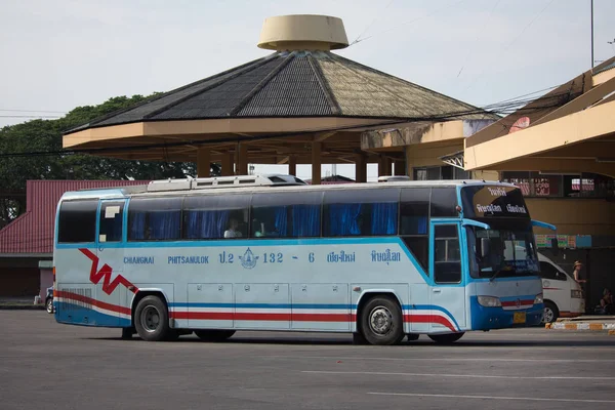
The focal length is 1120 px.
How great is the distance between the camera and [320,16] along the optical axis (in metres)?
50.2

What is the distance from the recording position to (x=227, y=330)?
25281 mm

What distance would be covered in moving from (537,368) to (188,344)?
10406 mm

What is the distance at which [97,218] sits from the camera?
26.1m

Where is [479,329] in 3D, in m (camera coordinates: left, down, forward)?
(-3.16, 2.29, 20.52)

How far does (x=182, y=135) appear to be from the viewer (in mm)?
45062

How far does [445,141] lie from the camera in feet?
131

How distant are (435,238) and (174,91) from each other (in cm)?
3041

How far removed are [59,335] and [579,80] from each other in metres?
22.7

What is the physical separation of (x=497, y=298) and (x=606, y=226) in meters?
19.2

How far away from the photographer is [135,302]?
83.9 feet

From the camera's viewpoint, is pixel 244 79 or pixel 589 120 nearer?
pixel 589 120

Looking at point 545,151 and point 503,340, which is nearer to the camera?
point 503,340

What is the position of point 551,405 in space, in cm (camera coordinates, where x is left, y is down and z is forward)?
(-237, 195, 1084)

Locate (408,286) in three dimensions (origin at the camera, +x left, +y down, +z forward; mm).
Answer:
(-1943, 1568, 21484)

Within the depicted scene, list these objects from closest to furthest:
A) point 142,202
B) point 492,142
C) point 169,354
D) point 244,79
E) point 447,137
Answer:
point 169,354 < point 142,202 < point 492,142 < point 447,137 < point 244,79

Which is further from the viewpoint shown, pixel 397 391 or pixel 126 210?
pixel 126 210

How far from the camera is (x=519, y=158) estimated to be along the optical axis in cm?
3184

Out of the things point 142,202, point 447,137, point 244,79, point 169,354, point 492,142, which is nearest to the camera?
point 169,354

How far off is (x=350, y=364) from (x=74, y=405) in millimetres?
5579

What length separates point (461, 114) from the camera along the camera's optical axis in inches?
1736

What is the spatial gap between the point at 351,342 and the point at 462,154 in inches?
588

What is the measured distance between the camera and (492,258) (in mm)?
21078
